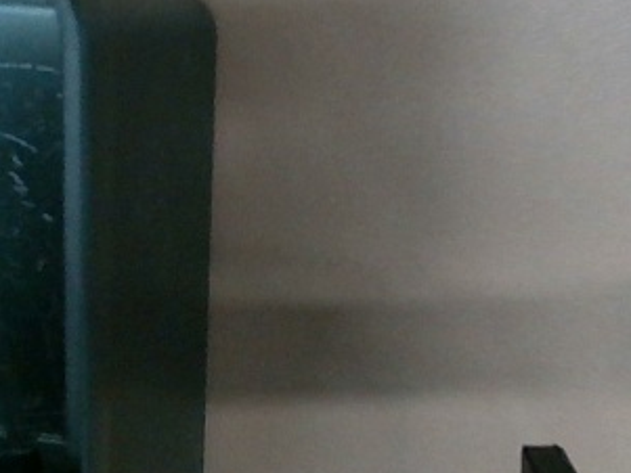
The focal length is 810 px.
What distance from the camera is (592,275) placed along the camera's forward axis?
21.8 centimetres

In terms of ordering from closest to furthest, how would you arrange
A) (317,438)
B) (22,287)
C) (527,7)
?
(527,7)
(22,287)
(317,438)

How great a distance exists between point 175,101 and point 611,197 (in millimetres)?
116

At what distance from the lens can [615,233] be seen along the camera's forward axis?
21.4 centimetres

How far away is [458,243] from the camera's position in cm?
22.2

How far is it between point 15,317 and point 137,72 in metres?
0.108

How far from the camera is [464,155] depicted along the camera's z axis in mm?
214

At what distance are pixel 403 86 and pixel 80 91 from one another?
11.2 cm

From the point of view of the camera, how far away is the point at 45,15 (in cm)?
19.5

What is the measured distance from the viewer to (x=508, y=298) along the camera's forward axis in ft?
0.735

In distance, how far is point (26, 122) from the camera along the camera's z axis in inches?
8.06

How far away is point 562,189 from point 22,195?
0.463ft

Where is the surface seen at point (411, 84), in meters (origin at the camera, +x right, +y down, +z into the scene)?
(0.025, -0.040, 0.210)

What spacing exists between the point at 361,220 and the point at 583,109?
0.215ft

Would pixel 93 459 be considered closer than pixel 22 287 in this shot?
Yes

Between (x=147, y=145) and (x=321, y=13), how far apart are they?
78mm

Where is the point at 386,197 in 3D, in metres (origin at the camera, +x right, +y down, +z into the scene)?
(0.019, -0.011, 0.221)

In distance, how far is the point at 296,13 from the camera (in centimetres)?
20.9

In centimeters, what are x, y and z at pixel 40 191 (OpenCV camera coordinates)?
(-7.1, -1.2, 21.0)

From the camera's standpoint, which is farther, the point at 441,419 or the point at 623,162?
the point at 441,419

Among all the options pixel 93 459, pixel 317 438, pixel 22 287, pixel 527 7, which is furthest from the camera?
pixel 317 438

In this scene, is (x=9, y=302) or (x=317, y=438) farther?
(x=317, y=438)

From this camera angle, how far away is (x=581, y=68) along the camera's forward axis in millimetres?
202
